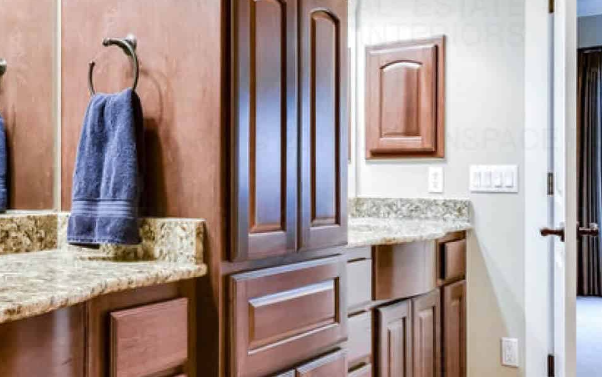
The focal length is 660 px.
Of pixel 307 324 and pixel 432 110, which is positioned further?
pixel 432 110

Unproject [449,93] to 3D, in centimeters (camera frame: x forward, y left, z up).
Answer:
(310, -67, 44)

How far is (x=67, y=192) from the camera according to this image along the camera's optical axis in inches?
72.3

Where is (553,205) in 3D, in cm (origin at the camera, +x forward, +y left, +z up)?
(277, -100, -6)

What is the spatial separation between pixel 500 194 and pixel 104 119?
1945 mm

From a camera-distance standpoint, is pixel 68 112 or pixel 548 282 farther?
pixel 548 282

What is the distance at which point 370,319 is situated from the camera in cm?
241

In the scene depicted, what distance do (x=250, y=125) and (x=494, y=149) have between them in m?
1.69

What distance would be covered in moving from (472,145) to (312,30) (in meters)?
1.42

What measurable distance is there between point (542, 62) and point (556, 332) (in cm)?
109

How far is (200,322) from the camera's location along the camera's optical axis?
1.60 metres

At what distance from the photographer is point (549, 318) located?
2.88 m

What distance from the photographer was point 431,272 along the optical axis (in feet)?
9.08

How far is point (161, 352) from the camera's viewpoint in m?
1.48

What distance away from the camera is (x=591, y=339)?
471cm

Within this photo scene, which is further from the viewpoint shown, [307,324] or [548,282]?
[548,282]

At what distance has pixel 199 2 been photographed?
61.8 inches

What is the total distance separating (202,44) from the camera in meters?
1.57

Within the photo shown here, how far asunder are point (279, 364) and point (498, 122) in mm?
1697

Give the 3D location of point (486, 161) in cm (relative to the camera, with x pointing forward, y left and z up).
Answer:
(303, -81, 12)

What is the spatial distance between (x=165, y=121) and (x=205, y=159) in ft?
0.51
